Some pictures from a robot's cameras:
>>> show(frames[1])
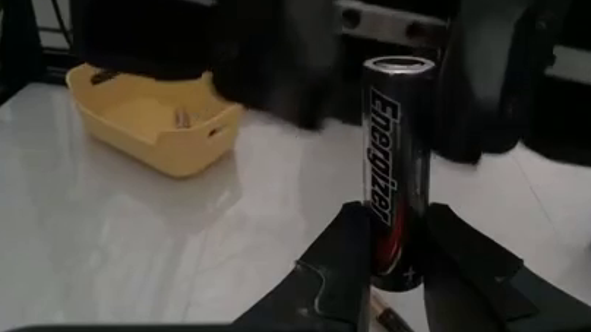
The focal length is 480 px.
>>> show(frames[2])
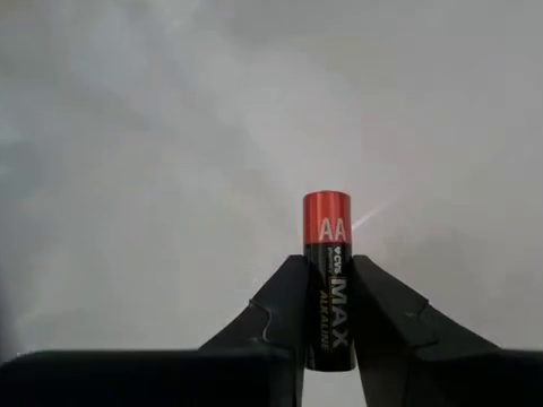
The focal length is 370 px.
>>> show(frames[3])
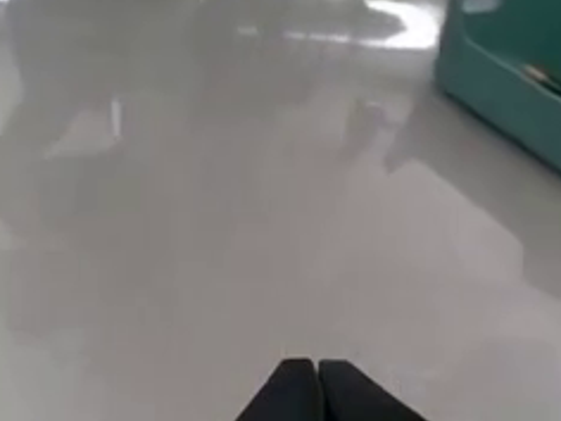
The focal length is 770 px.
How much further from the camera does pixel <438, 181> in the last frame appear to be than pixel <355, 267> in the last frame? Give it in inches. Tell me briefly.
Around 2.7 in, I think.
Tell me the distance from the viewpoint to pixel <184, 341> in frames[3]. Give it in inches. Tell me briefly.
Looks like 10.4 in.
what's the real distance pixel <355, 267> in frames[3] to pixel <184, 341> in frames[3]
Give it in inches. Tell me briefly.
I get 3.4 in.
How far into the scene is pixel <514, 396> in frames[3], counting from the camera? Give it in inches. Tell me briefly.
Close to 11.0 in.
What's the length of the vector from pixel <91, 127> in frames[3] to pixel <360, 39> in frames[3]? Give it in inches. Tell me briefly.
Roughly 8.5 in in a straight line.
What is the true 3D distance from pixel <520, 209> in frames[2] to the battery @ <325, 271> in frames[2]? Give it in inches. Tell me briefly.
~5.5 in
